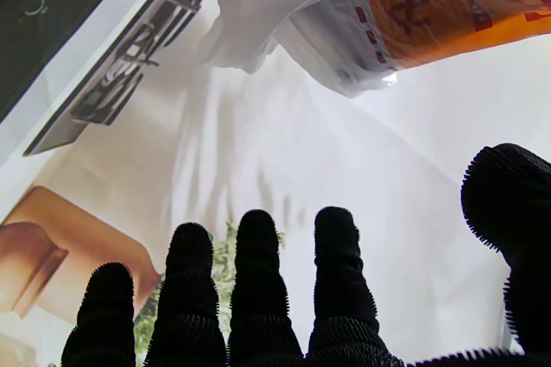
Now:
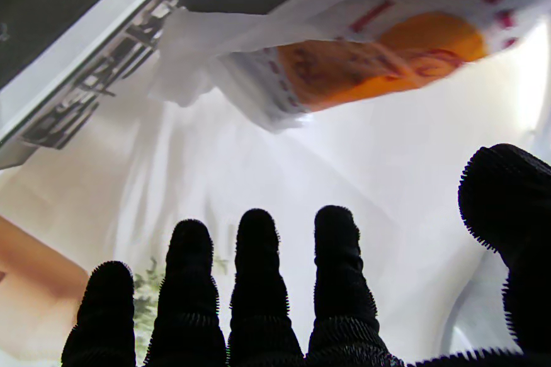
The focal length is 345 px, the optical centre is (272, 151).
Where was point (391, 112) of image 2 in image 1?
[455, 67]
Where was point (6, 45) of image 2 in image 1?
[45, 18]
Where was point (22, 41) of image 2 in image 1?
[61, 13]
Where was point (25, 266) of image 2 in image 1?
[86, 244]
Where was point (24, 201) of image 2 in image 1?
[79, 179]
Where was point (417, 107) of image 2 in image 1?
[485, 60]
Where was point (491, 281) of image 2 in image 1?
out of view
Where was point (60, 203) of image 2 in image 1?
[114, 180]
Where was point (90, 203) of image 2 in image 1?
[143, 179]
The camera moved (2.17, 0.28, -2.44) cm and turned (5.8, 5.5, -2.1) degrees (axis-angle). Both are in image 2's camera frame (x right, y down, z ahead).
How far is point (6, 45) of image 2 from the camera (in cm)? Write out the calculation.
Same point in image 1: (45, 18)
Lens distortion: small
With the camera's turn undone = (45, 18) rotated by (-5.8, -5.5, 2.1) degrees = (8, 40)
Shift in y = 40 - 45 = -5 px, too small to triangulate
Depth ≈ 32.5 cm
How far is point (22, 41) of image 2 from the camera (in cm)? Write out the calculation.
Same point in image 1: (61, 13)
Lens distortion: small
With the camera's turn undone = (61, 13) rotated by (-5.8, -5.5, 2.1) degrees = (26, 36)
Shift in y = 36 - 41 = -5 px, too small to triangulate
Depth ≈ 33.0 cm
